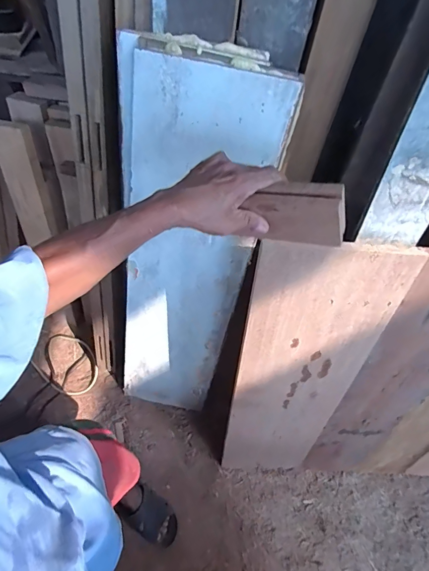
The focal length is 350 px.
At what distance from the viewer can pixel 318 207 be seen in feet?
1.355

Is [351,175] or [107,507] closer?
[107,507]

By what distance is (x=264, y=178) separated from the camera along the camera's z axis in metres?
0.423

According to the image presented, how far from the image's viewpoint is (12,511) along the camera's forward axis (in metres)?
0.306

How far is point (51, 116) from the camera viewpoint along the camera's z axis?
0.984 m

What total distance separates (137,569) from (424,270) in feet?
3.925

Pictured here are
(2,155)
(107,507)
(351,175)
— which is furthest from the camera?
(2,155)

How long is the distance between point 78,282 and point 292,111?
1.480ft

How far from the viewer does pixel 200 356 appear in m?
1.070

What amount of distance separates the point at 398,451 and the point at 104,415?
100.2 cm

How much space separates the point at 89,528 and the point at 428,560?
1.245 m

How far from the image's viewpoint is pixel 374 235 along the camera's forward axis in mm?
642

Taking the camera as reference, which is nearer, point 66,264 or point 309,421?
point 66,264

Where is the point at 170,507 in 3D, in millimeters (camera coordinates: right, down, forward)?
(-150, 749, 1187)

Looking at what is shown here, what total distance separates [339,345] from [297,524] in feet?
2.630

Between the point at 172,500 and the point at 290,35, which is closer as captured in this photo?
the point at 290,35

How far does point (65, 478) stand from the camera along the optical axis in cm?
52.2

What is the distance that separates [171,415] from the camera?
4.278ft

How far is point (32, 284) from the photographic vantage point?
37.6 centimetres

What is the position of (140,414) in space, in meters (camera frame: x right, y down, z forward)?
(-0.273, 0.475, 1.292)

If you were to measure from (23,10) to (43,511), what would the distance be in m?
1.203

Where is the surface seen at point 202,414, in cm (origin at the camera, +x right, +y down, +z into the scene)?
(-4.3, 47.5, 129.4)

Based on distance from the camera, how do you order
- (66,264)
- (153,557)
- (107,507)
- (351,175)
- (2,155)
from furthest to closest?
1. (153,557)
2. (2,155)
3. (351,175)
4. (107,507)
5. (66,264)
